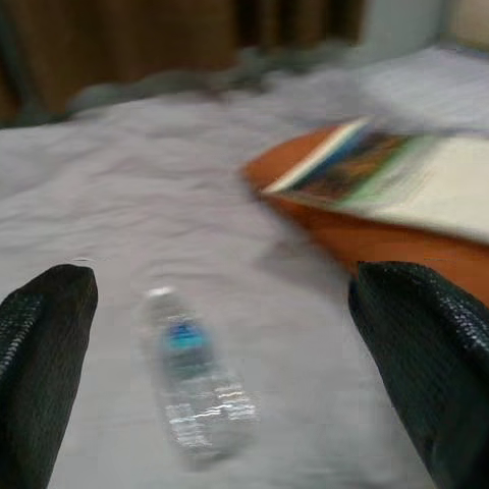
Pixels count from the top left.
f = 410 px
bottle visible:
Yes
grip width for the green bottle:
Can't see any green bottle
